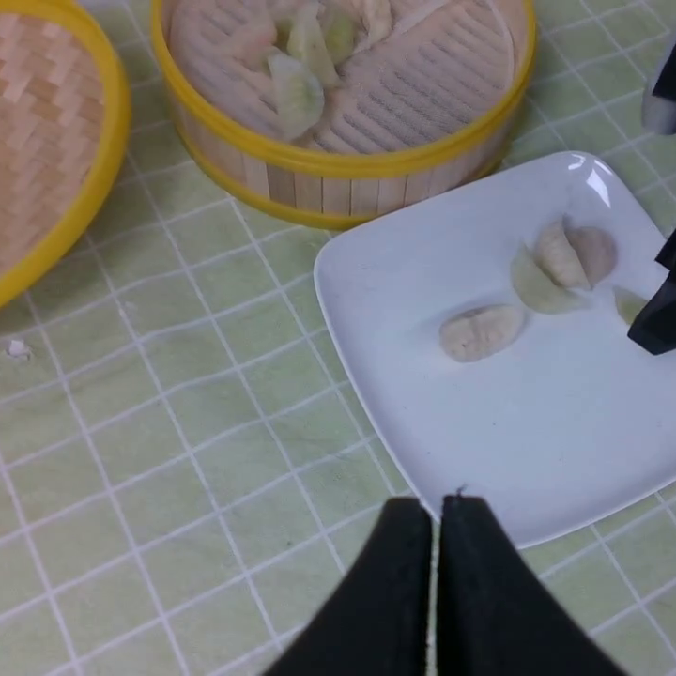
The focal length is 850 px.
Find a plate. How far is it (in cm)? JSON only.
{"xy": [555, 428], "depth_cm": 52.5}
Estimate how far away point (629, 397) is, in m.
0.539
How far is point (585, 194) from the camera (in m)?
0.595
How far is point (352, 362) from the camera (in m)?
0.516
